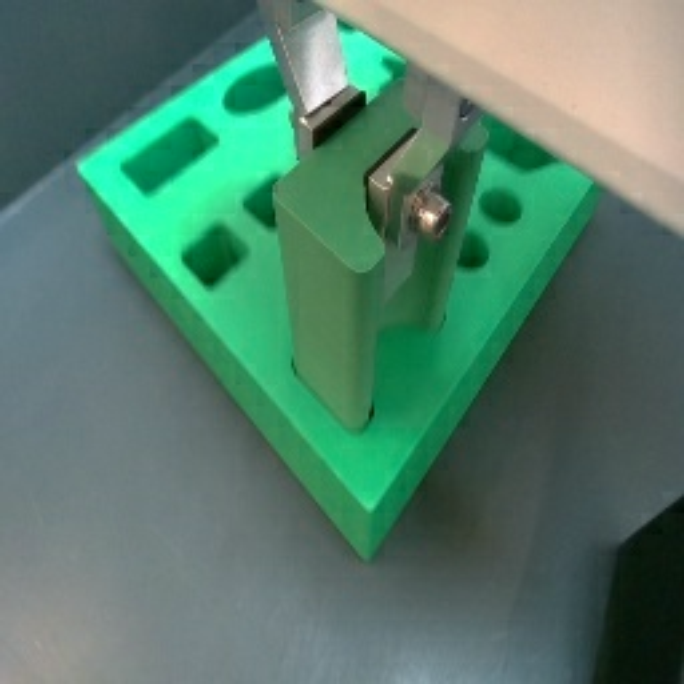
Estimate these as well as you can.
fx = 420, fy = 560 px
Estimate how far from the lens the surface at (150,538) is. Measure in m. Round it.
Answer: Estimated at 0.19 m.
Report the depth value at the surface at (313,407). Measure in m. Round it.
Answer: I'd estimate 0.16 m.
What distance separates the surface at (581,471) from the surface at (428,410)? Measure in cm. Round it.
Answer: ~9 cm
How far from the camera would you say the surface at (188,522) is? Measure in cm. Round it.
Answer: Its depth is about 19 cm.
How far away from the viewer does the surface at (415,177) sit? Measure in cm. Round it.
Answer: It's 11 cm away.
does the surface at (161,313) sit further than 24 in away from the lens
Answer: No
